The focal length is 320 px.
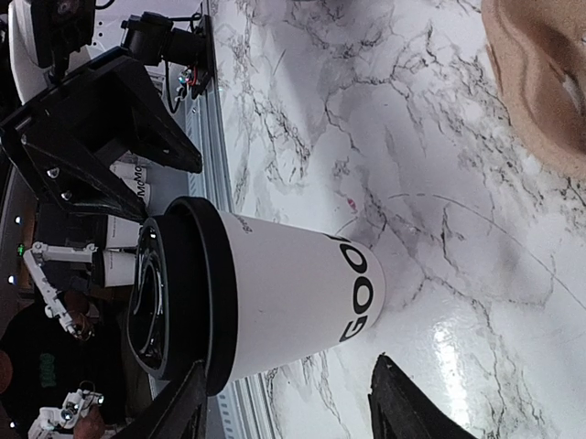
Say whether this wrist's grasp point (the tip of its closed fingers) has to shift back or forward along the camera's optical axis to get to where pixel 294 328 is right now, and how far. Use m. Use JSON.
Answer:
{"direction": "forward", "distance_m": 0.030}

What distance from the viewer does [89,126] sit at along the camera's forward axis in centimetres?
16.3

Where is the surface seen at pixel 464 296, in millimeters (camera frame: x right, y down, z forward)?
(87, 38, 133)

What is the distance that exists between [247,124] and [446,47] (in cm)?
22.3

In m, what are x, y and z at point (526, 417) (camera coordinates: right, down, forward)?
(0.110, 0.091, 0.094)

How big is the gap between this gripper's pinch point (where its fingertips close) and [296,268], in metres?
0.05

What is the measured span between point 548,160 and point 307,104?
199mm

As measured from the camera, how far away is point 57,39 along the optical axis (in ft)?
0.34

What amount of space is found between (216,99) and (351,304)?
14.03 inches

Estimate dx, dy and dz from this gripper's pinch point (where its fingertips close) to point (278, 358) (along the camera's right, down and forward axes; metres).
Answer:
(-0.004, 0.008, 0.031)

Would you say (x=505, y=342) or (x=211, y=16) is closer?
(x=505, y=342)

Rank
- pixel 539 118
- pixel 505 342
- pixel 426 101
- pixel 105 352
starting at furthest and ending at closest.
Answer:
pixel 105 352
pixel 426 101
pixel 505 342
pixel 539 118

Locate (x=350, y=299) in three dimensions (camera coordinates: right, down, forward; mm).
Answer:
(31, 40, 147)

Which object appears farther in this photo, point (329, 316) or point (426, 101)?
point (426, 101)

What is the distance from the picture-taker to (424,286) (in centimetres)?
15.2

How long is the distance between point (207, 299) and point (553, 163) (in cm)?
12.3

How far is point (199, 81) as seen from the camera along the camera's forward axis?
46.0 cm

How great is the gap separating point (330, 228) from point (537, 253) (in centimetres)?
13.3

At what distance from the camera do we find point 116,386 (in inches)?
33.12

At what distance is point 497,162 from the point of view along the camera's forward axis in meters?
0.12

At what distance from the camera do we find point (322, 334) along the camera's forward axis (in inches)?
5.44

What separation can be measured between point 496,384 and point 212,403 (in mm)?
345

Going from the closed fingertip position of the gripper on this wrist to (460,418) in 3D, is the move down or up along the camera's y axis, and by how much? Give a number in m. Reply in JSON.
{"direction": "down", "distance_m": 0.050}

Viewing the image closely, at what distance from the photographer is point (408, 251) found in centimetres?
16.3

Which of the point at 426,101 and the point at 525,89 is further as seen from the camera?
the point at 426,101

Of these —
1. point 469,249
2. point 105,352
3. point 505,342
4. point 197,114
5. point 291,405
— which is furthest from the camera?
point 105,352

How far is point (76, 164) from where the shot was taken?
5.06 inches
